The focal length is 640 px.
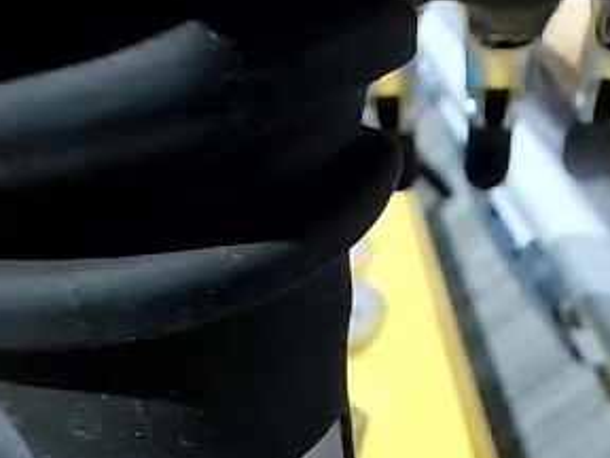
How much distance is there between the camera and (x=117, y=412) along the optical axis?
67 mm

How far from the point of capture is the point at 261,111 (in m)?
0.052

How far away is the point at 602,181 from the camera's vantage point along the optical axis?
125 millimetres

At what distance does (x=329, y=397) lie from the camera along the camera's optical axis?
7.7 cm

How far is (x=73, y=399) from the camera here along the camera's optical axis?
0.068m

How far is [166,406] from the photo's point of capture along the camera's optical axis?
6.7cm

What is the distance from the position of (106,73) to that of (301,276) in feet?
0.075

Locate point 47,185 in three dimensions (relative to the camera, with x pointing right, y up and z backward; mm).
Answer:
(-20, 3, -54)

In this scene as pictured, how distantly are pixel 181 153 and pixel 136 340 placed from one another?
2.0 cm

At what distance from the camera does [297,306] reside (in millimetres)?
67

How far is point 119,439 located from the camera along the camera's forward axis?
6.9 cm

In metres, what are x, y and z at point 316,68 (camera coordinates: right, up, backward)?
(0.001, 0.013, -0.054)

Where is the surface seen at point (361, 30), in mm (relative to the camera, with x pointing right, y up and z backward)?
(5, 18, -58)

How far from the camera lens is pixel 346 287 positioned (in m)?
0.072
